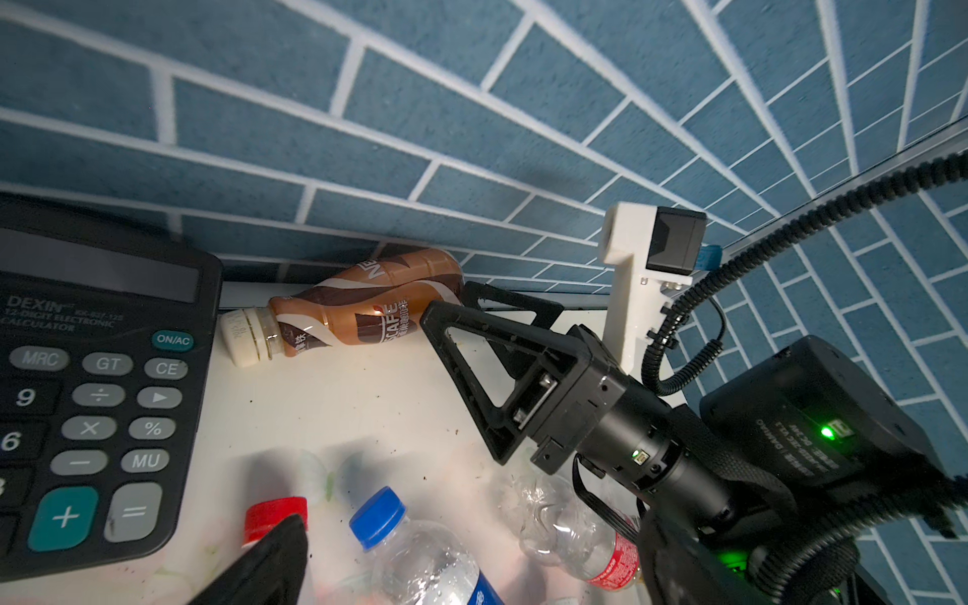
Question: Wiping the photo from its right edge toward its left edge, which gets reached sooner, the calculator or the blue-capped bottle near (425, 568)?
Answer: the blue-capped bottle

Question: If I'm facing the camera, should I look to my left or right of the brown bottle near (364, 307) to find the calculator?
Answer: right

